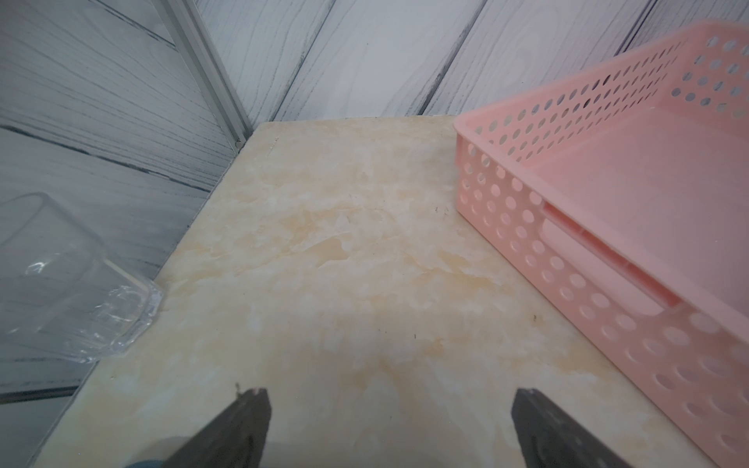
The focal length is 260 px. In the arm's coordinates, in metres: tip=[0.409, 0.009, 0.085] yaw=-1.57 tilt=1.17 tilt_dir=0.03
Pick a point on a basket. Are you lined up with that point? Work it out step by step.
Basket: at (527, 226)
Going straight down, the gripper lands at: (386, 419)
Error right in the picture ≈ 0.096 m
Error up in the picture ≈ 0.094 m
Picture right, in the arm's axes = (cos(yaw), sin(yaw)) = (cos(-1.57), sin(-1.57)) = (0.001, -1.000)
Picture up, in the arm's axes = (-sin(yaw), cos(yaw)) = (1.000, 0.001)
Move = error right · picture right + error up · picture up = 0.096 · (0.001, -1.000) + 0.094 · (1.000, 0.001) = (0.094, -0.096) m
New position = tip + move = (0.409, 0.009) + (0.094, -0.096) = (0.503, -0.087) m
Distance to move = √(0.094² + (-0.096)²) = 0.134 m
Lined up (within 0.02 m)? 0.134 ≥ 0.02, so no
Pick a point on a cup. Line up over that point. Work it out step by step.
Cup: at (73, 279)
Going straight down, the gripper lands at: (386, 419)
Error right in the picture ≈ -0.203 m
Error up in the picture ≈ 0.069 m
Picture right, in the arm's axes = (cos(yaw), sin(yaw)) = (cos(-1.57), sin(-1.57)) = (0.001, -1.000)
Picture up, in the arm's axes = (-sin(yaw), cos(yaw)) = (1.000, 0.001)
Move = error right · picture right + error up · picture up = -0.203 · (0.001, -1.000) + 0.069 · (1.000, 0.001) = (0.069, 0.203) m
New position = tip + move = (0.409, 0.009) + (0.069, 0.203) = (0.478, 0.212) m
Distance to move = √(0.069² + 0.203²) = 0.214 m
Lined up to begin with (within 0.02 m)? 0.214 ≥ 0.02, so no
